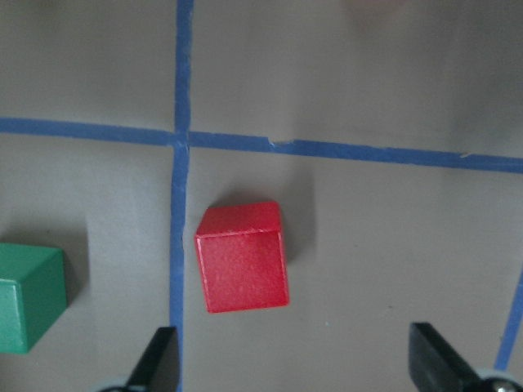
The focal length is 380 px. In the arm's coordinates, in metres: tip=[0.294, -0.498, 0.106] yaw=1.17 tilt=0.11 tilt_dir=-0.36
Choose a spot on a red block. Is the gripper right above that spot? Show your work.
Red block: at (239, 240)
Going straight down, the gripper lands at: (283, 277)
Gap right in the picture ≈ -0.024 m
Gap up in the picture ≈ 0.023 m
Picture right, in the arm's axes = (cos(yaw), sin(yaw)) = (cos(1.17), sin(1.17)) = (0.390, 0.921)
Picture up, in the arm's axes = (-sin(yaw), cos(yaw)) = (-0.921, 0.390)
Move = gap right × picture right + gap up × picture up = -0.024 × (0.390, 0.921) + 0.023 × (-0.921, 0.390) = (-0.031, -0.013) m
New position = tip + move = (0.294, -0.498) + (-0.031, -0.013) = (0.263, -0.511) m
Length of the move = √((-0.031)² + (-0.013)²) = 0.034 m
Lined up (within 0.02 m)? 0.034 ≥ 0.02, so no
